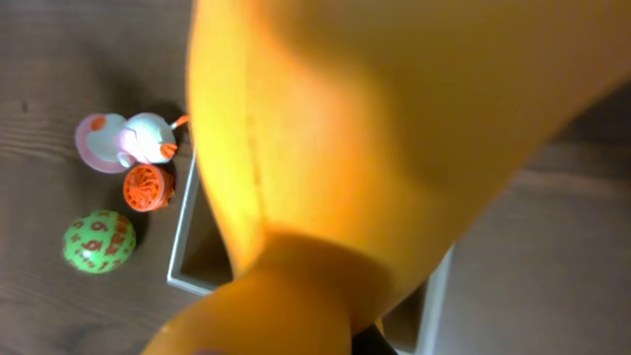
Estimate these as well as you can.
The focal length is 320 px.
depth at point (44, 165): 41.8 centimeters
depth at point (87, 66): 41.7 centimeters
depth at point (560, 225): 26.4 centimeters
